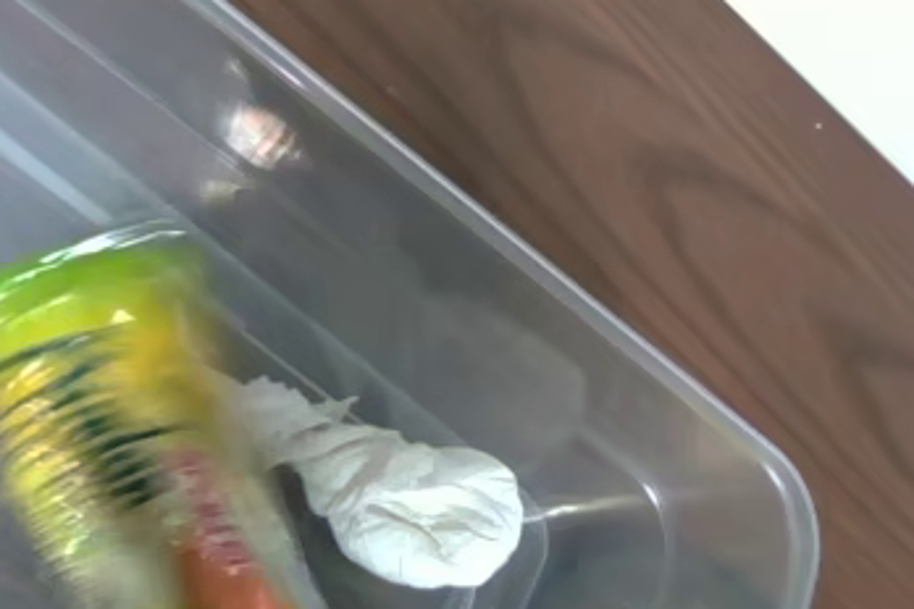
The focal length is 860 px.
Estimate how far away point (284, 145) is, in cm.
25.2
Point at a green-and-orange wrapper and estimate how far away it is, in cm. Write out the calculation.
Pixel: (143, 500)
Endpoints: (52, 566), (262, 475)
Apparent span = sqrt((262 - 52)^2 + (566 - 475)^2) = 229 px
Physical span: about 5.1 cm
Depth = focal length * physical span / apparent span = 860 * 5.1 / 229 = 19.2 cm
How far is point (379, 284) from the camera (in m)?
0.255
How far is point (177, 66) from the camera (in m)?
0.243
